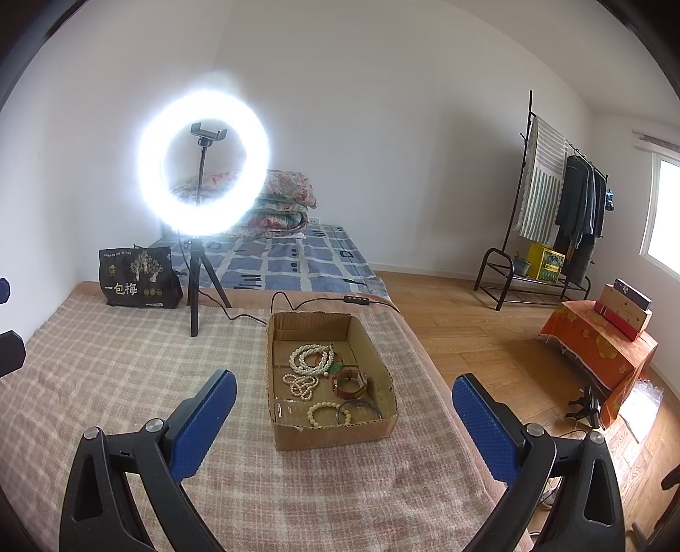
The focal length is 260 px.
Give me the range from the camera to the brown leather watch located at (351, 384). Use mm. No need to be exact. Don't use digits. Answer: four hundred twenty-three millimetres
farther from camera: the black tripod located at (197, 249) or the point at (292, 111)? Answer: the point at (292, 111)
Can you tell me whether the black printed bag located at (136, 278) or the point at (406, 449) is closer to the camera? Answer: the point at (406, 449)
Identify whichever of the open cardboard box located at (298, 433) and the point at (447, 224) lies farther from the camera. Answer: the point at (447, 224)
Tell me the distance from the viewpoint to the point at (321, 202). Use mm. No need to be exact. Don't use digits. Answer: one thousand six hundred fifty millimetres
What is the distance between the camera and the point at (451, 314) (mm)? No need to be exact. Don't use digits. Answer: one thousand four hundred seventy-one millimetres
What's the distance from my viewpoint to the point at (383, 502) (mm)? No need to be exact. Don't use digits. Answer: two hundred forty-one millimetres
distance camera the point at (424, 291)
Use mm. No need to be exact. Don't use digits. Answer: one thousand seven hundred twenty-nine millimetres
